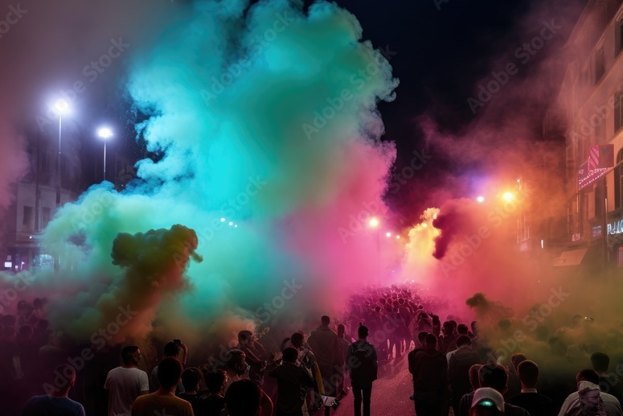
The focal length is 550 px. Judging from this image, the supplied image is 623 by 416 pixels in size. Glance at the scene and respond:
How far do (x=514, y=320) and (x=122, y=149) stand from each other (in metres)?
20.3

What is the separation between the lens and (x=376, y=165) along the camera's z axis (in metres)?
21.4

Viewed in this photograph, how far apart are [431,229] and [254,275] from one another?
45.3 meters

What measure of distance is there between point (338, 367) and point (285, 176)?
34.7ft

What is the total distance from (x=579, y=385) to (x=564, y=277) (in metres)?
24.2

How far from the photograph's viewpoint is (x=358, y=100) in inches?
745

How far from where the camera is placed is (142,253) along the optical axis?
9.66m

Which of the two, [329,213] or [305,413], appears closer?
[305,413]

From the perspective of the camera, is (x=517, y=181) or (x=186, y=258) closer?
(x=186, y=258)

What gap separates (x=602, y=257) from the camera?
24.3 m

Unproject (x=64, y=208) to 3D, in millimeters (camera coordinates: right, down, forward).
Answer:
(-7473, 23, 16531)

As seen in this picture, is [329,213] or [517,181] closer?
[329,213]

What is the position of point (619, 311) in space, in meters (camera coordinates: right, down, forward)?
(8.43, 2.85, 15.41)

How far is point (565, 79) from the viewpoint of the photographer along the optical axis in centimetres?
3232

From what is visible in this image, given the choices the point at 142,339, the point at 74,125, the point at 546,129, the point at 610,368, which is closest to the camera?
the point at 610,368

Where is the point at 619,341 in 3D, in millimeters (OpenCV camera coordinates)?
(4093, 1778, 7473)

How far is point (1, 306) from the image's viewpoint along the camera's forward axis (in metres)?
12.9

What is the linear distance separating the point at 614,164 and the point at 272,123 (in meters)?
14.1

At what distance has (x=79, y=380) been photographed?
26.1 feet

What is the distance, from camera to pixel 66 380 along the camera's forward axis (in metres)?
4.38

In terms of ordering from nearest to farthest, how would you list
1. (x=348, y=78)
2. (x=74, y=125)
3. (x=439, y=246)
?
(x=348, y=78) → (x=74, y=125) → (x=439, y=246)

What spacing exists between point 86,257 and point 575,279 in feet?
67.8

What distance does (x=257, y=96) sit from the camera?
18.3 meters
